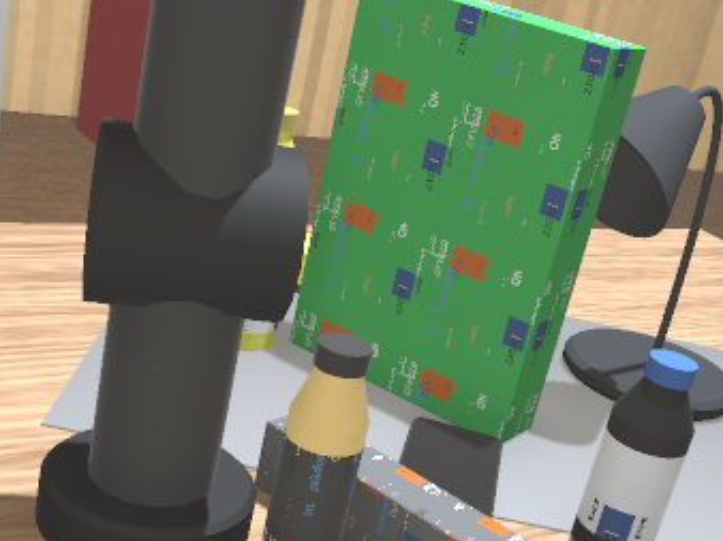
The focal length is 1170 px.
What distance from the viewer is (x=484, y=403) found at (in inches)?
33.63

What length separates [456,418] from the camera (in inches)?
34.26

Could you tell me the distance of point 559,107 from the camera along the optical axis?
78.7cm

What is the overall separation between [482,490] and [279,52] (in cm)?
34.9

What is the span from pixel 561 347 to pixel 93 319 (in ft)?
1.397

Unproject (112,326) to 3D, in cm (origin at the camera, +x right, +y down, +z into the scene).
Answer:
(-12.8, 2.9, 60.5)

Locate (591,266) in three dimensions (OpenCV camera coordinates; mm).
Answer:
(265, -5, 1350)

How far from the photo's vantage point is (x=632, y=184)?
3.015 ft

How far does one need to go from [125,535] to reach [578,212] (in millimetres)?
388

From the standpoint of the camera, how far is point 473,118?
82.5cm

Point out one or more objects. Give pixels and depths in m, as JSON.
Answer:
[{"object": "bottle", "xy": [317, 462], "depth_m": 0.617}]

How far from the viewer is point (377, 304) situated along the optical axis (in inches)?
35.29

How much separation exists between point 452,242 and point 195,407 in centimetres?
30.0

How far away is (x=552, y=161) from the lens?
795 mm

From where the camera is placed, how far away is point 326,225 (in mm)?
913
